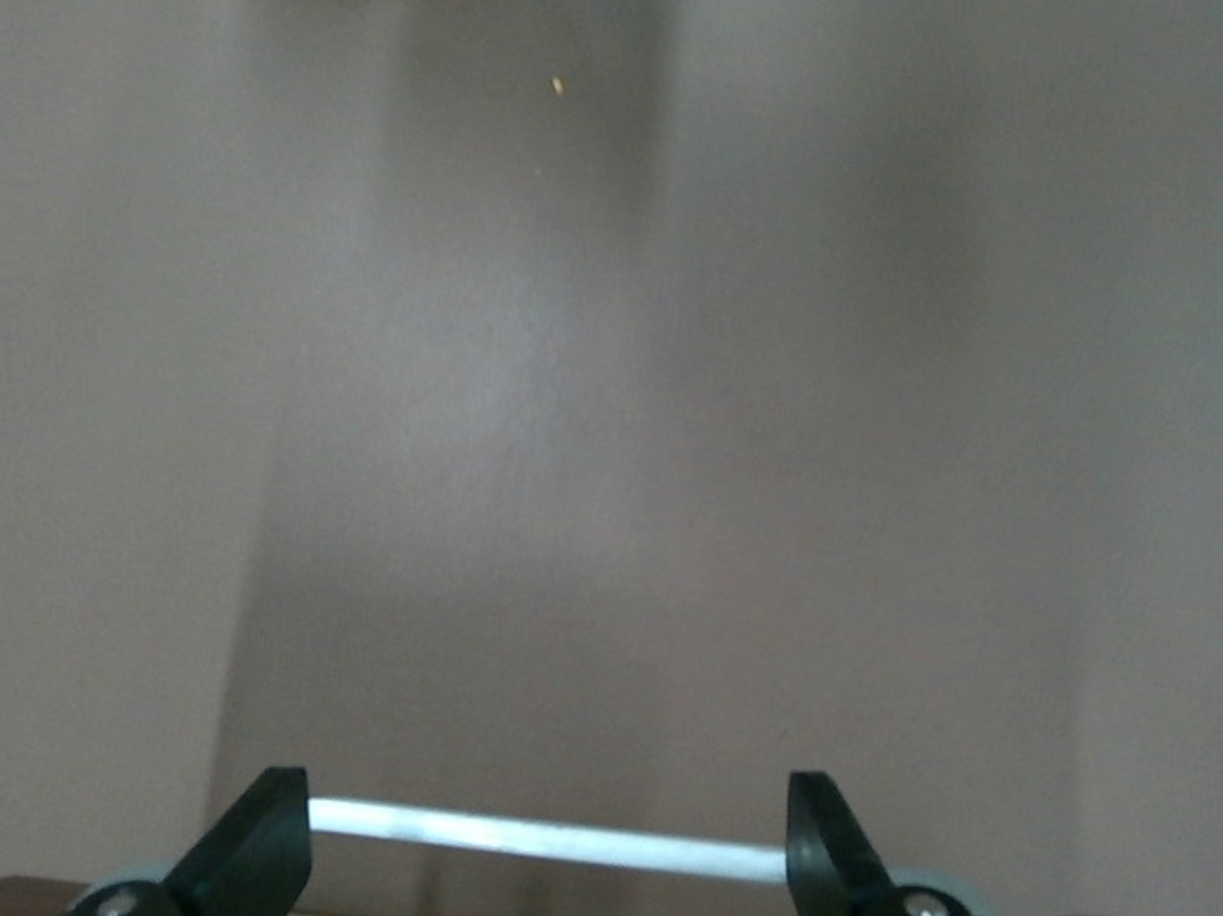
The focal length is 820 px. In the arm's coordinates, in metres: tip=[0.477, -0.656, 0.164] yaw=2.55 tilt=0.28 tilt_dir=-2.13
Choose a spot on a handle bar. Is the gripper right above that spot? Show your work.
Handle bar: at (551, 839)
Where the gripper would land: (579, 742)
Error right in the picture: about -0.012 m
Error up in the picture: about -0.037 m
Picture right, in the arm's axes = (cos(yaw), sin(yaw)) = (cos(2.55), sin(2.55)) = (-0.830, 0.558)
Picture up, in the arm's axes = (-sin(yaw), cos(yaw)) = (-0.558, -0.830)
Move = error right * picture right + error up * picture up = -0.012 * (-0.830, 0.558) + (-0.037) * (-0.558, -0.830) = (0.031, 0.024) m
Target = tip + move = (0.477, -0.656) + (0.031, 0.024) = (0.508, -0.632) m
Length of the move = sqrt(0.031^2 + 0.024^2) = 0.039 m
Lined up (within 0.02 m)? 0.039 >= 0.02, so no
